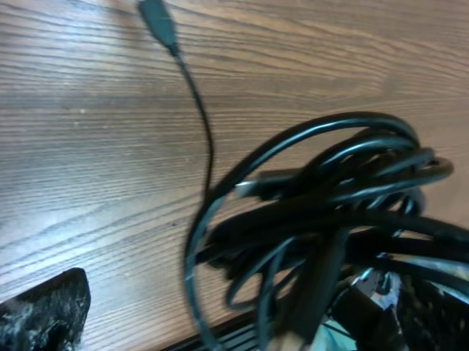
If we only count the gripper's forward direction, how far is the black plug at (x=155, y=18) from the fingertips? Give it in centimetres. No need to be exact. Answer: 20 centimetres from the fingertips.
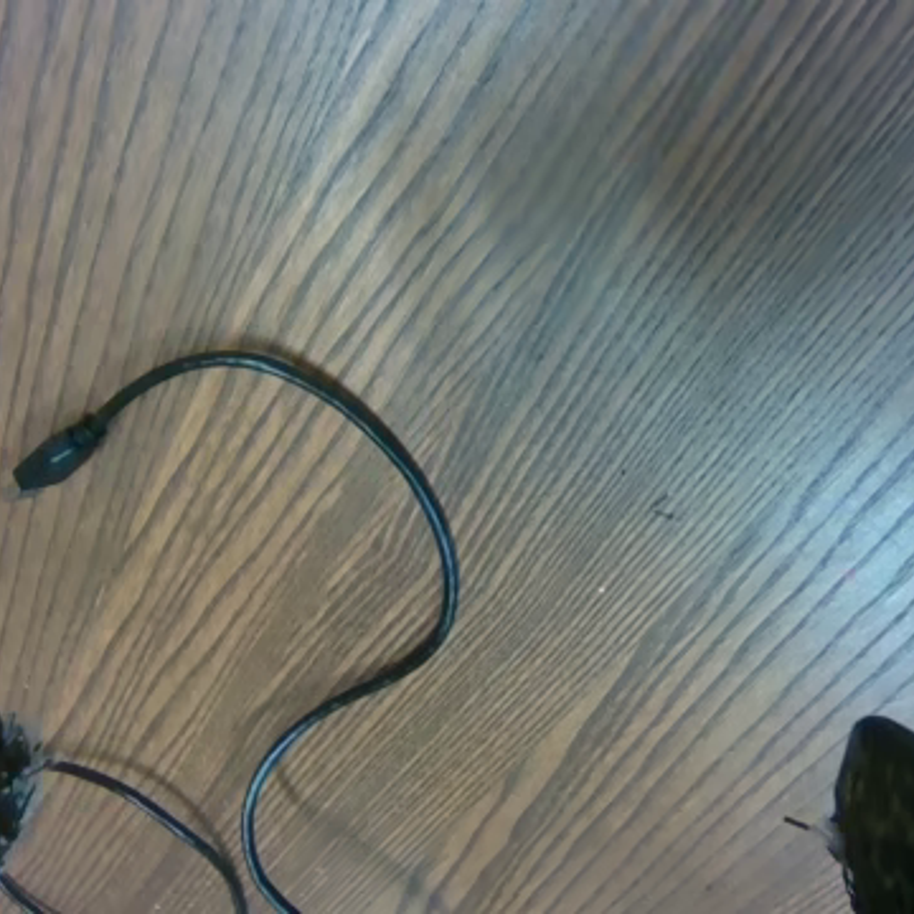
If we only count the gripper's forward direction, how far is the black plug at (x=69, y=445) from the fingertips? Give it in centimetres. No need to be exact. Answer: 18 centimetres from the fingertips.
